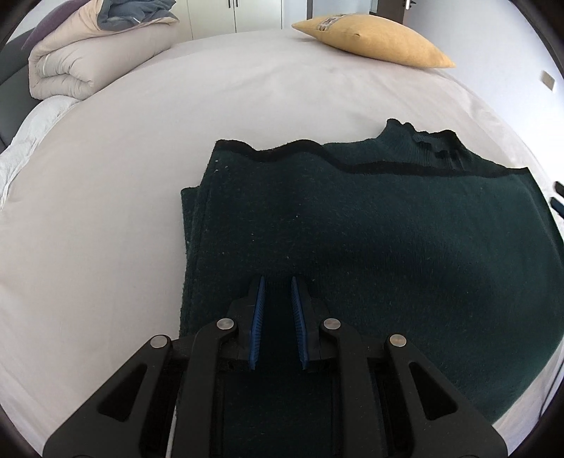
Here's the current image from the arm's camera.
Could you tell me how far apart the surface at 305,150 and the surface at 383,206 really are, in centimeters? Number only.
7.8
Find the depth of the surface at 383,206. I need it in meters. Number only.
0.140
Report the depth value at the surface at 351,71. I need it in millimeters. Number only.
318
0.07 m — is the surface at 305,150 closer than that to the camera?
no
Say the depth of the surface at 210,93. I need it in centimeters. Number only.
26.6
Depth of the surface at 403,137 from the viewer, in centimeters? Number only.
19.6
